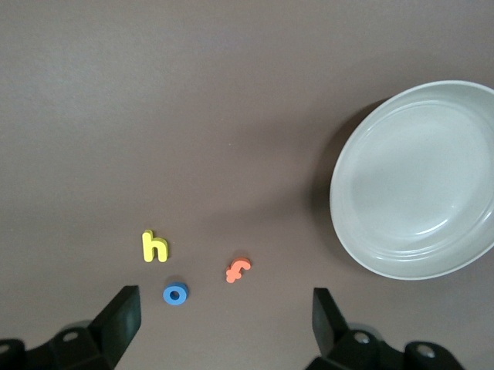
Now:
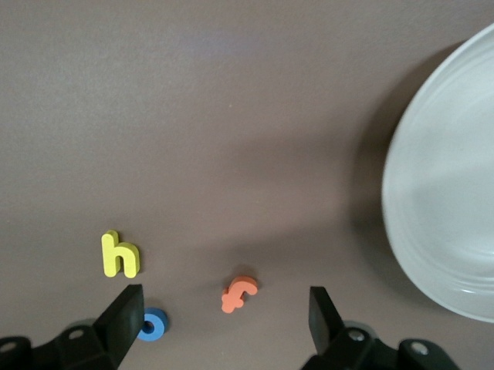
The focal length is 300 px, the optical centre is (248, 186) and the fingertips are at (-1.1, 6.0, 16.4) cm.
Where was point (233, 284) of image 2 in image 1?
[233, 263]
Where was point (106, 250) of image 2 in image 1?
[145, 243]
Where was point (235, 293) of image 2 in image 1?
[235, 269]
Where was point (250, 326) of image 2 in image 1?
[246, 291]
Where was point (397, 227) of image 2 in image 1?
[338, 215]
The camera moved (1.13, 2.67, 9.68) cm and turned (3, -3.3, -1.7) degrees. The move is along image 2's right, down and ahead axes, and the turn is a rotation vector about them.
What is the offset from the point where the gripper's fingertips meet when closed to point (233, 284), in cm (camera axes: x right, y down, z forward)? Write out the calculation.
In image 1: (233, 263)
Lens distortion: small
Without the rotation = (233, 263) rotated by (-3, 3.3, 1.7) degrees = (248, 280)
Parallax in x = 248 − 233 = 15 px
Pixels from centre = 248 − 248 = 0 px
Depth = (focal length × move right − pixels from centre × move ahead) / parallax = (300 × 1.13 − 0 × 9.68) / 15 = (339 − 0) / 15 = 339 / 15 = 22.6 cm
Right of the camera = (x − centre x) × depth / focal length = (233 − 248) × 22.6 / 300 = -1.1 cm
Down from the camera = (y − centre y) × depth / focal length = (284 − 186) × 22.6 / 300 = 7.4 cm
From the fingertips = (right, down, depth) − fingertips = (-1.1, 7.4, 22.6) − (-1.1, 6.0, 16.4) = (0.0, 1.4, 6.2) cm
Would the fingertips close on that exact spot? no
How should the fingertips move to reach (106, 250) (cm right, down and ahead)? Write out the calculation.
In image 1: (145, 243)
Lens distortion: small
Without the rotation = (145, 243) rotated by (-3, 3.3, 1.7) degrees = (161, 255)
Parallax in x = 161 − 106 = 55 px
Pixels from centre = 161 − 248 = -87 px
Depth = (focal length × move right − pixels from centre × move ahead) / parallax = (300 × 1.13 − (-87) × 9.68) / 55 = (339 − (-842.16)) / 55 = 1181.16 / 55 = 21.5 cm
Right of the camera ≈ -10.3 cm
Down from the camera ≈ 4.7 cm
From the fingertips = (right, down, depth) − fingertips = (-10.3, 4.7, 21.5) − (-1.1, 6.0, 16.4) = (-9.2, -1.3, 5.1) cm
Would the fingertips close on that exact spot? no
